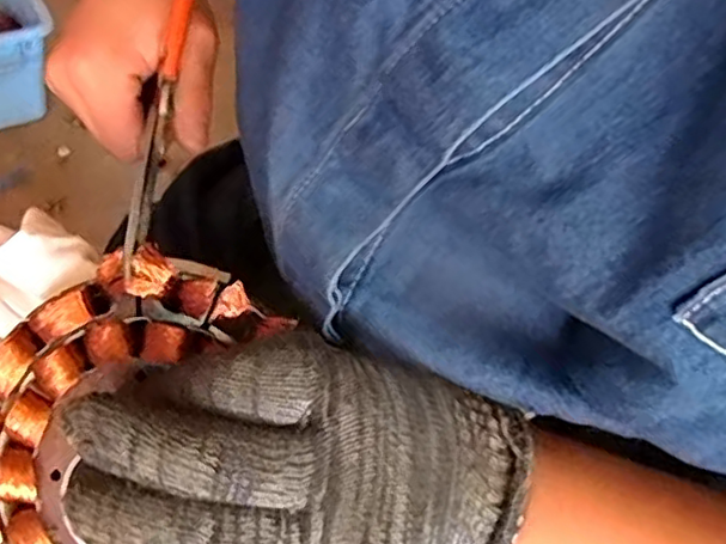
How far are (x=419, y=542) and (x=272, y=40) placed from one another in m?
0.178

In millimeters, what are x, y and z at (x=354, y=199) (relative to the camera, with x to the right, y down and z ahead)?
(-4, -23, 227)

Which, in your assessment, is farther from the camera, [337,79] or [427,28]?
[337,79]

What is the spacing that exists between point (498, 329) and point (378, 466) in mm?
68

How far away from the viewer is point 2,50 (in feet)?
2.778

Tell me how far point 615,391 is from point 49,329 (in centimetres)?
18.3

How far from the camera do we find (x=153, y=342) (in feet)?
0.816

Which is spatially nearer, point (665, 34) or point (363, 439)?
point (665, 34)

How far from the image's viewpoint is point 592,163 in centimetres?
18.8

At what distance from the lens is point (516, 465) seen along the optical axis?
26.9cm

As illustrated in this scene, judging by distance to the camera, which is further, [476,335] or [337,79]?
[476,335]

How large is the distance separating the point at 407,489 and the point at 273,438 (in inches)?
1.75

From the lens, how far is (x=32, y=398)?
249 mm

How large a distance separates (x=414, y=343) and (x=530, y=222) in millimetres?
76

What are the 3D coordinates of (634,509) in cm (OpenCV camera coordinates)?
(8.4, 7.6, 26.1)

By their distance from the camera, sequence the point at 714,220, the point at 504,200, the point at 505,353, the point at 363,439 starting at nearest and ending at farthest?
the point at 714,220 < the point at 504,200 < the point at 363,439 < the point at 505,353

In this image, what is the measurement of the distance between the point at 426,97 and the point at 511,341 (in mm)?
110

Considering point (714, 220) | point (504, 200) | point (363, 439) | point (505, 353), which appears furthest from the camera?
point (505, 353)

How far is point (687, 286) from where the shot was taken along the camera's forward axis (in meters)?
0.177

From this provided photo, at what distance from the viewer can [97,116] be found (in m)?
0.319

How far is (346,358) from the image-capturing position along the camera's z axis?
240 millimetres

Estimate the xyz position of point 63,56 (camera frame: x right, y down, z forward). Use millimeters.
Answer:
(-140, -101, 312)

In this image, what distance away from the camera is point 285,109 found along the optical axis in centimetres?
22.0
